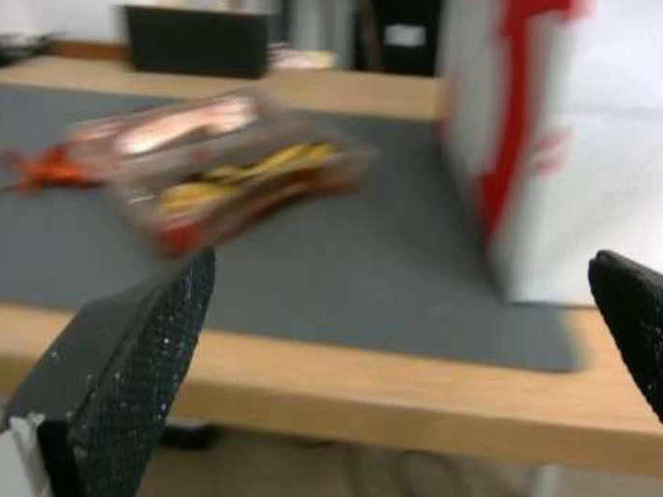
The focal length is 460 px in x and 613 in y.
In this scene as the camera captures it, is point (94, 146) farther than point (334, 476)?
No

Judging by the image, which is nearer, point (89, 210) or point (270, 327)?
point (270, 327)

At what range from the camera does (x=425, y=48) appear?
2.70 m

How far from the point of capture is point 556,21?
9.41 inches

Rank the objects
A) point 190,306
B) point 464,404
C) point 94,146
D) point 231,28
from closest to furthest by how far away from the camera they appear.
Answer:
point 190,306 < point 464,404 < point 94,146 < point 231,28

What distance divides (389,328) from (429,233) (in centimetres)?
11.2

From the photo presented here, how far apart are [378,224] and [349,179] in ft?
0.19

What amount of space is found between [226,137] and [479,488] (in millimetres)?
1186

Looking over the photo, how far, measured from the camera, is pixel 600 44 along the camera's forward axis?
0.772 ft

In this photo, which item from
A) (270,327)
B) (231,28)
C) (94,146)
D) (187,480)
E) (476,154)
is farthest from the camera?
(187,480)

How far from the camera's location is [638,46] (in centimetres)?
23.7

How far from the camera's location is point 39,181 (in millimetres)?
410

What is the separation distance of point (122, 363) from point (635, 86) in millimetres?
276

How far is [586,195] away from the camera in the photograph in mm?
269

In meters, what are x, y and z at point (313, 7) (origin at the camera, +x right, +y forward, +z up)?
(-0.068, 1.835, 0.726)

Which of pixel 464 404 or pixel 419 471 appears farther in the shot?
pixel 419 471

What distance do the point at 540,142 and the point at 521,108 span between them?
2.8cm

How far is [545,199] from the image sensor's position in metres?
0.27

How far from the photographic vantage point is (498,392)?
0.23m

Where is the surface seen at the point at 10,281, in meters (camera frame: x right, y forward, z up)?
(-0.205, 0.308, -0.016)

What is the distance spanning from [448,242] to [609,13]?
0.16m

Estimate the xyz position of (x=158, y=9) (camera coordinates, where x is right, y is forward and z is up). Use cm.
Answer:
(-27.0, 73.2, 28.1)

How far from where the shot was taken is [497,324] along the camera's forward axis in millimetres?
273
